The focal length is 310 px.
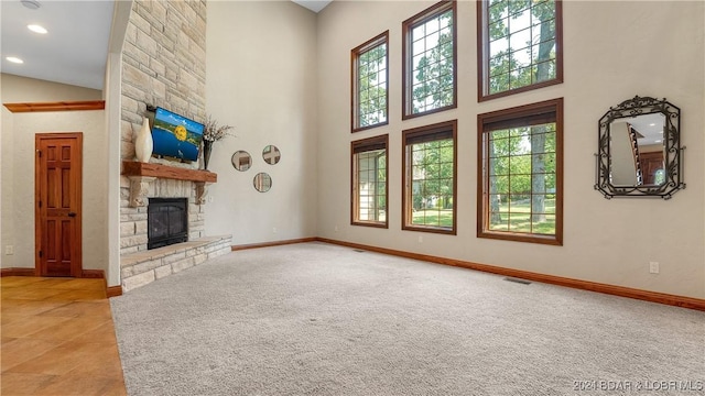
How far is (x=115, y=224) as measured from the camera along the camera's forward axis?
3668 millimetres

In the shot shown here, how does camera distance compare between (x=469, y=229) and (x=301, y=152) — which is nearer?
(x=469, y=229)

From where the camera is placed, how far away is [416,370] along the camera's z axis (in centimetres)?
200

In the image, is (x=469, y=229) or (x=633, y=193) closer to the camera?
(x=633, y=193)

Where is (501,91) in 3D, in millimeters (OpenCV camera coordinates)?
(2275, -1620, 4770)

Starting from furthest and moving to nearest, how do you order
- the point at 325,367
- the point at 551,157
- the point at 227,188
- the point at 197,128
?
the point at 227,188
the point at 197,128
the point at 551,157
the point at 325,367

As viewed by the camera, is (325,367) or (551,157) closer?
(325,367)

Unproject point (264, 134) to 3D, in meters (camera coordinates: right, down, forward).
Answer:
(-2.00, -1.45, 7.14)

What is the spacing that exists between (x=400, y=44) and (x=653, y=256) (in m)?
5.19

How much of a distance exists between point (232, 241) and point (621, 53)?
689cm

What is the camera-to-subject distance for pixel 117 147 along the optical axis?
3682 mm

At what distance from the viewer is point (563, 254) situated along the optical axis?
4.05 metres

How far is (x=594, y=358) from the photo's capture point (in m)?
2.17

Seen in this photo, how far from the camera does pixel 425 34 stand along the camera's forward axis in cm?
593

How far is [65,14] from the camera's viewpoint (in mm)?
3258

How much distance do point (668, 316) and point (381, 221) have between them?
4.48 m

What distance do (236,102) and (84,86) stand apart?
8.52 feet

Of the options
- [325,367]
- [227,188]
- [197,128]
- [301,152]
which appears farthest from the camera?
[301,152]

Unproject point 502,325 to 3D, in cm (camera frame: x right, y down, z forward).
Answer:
(132, 111, 274)

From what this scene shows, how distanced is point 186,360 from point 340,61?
705 centimetres

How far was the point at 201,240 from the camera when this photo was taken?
5.67 metres

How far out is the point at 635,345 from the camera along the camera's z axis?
7.70 ft

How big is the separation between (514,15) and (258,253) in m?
6.02
